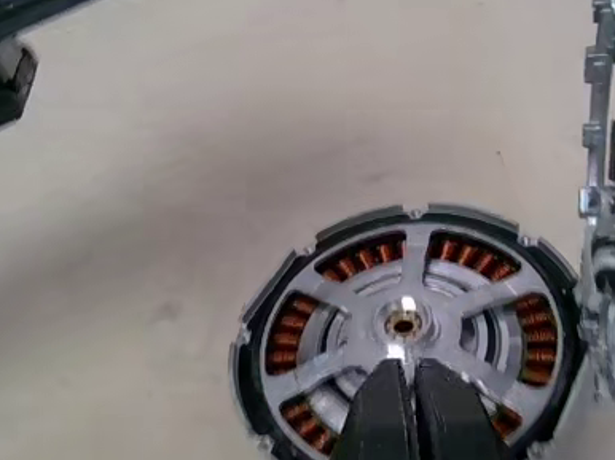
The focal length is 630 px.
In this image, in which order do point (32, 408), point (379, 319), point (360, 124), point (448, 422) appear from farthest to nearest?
point (360, 124) → point (32, 408) → point (379, 319) → point (448, 422)

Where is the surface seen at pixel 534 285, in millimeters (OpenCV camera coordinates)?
(56, 14, 152)

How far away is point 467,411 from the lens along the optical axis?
0.076 meters

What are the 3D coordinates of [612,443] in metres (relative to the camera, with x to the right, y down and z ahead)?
(0.073, 0.051, 0.141)

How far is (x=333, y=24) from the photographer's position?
32.1 centimetres

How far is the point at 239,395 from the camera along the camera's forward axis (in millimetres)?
147

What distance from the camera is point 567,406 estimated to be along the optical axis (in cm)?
13.0

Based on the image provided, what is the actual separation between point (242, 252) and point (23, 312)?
0.279 feet

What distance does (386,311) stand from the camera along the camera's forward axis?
159 mm

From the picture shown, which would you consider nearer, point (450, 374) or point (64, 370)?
point (450, 374)

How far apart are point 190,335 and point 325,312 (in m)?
0.059

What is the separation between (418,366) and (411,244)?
8.4 cm

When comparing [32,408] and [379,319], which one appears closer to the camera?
[379,319]

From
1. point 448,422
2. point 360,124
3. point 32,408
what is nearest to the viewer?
point 448,422

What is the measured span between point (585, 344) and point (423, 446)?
0.078 m

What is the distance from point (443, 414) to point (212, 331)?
13.4 cm

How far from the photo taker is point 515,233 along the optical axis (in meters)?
0.165

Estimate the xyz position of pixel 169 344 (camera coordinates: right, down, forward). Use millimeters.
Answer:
(-44, 37, 203)

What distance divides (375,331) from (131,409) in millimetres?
83

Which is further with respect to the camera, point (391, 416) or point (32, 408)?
point (32, 408)

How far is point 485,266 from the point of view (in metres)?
0.162

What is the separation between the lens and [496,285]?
155mm

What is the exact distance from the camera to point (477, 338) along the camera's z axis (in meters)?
0.149
